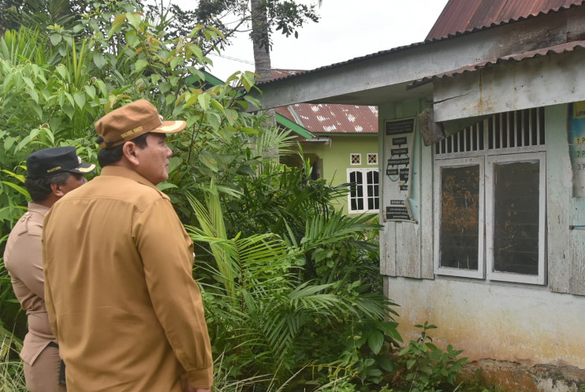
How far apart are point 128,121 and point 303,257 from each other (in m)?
3.73

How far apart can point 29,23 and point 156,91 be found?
1.77 m

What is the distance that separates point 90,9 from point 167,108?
4.77 ft

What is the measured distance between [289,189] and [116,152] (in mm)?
4638

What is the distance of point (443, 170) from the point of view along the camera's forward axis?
6.27 m

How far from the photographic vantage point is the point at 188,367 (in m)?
2.48

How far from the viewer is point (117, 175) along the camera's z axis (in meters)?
2.63

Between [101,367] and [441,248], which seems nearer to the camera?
[101,367]

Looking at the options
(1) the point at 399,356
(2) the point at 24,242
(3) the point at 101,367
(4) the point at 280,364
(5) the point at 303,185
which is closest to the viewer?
(3) the point at 101,367

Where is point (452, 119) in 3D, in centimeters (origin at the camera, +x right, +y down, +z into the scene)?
(111, -53, 492)

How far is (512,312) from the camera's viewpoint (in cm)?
553

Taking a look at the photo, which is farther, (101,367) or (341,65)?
(341,65)

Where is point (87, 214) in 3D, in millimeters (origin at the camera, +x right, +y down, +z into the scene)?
(-692, 62, 2532)

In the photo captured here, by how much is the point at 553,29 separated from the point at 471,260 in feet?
6.58

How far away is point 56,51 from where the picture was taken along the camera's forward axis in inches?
276

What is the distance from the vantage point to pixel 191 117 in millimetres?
5962

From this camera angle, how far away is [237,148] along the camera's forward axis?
6.62m

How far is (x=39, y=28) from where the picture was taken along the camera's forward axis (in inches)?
288

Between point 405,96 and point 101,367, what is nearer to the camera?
point 101,367

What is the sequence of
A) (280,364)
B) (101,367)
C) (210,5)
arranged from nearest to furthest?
(101,367)
(280,364)
(210,5)

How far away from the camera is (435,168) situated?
634cm

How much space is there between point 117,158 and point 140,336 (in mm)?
643

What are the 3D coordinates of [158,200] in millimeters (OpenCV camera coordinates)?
(-450, 16, 2501)
